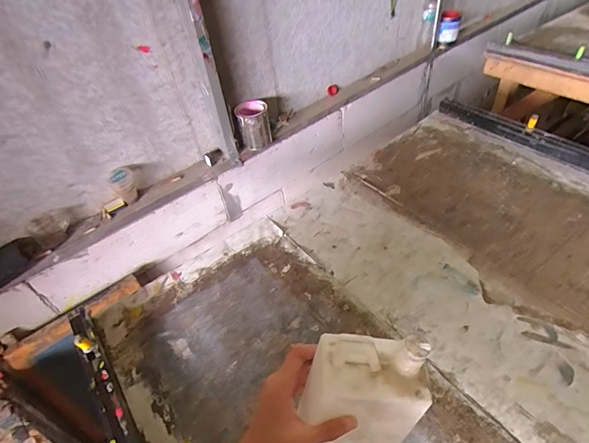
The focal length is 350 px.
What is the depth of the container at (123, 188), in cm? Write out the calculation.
Endpoints: (116, 168), (132, 204)
True size ≈ 11.4 cm
Apparent size = √((132 - 116)² + (204 - 168)²) = 39 px
Distance from the camera = focal length × true size / apparent size = 350 × 11.4 / 39 = 102.3 cm
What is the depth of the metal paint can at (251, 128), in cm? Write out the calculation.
Endpoints: (247, 101), (261, 150)
True size ≈ 17.5 cm
Apparent size = √((261 - 247)² + (150 - 101)²) = 51 px
Distance from the camera = focal length × true size / apparent size = 350 × 17.5 / 51 = 120.1 cm
